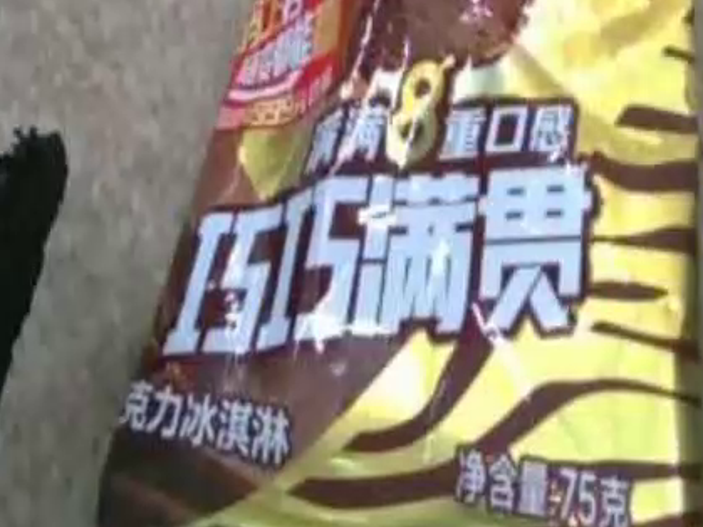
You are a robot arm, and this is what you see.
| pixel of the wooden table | No wooden table visible |
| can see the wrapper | Yes |
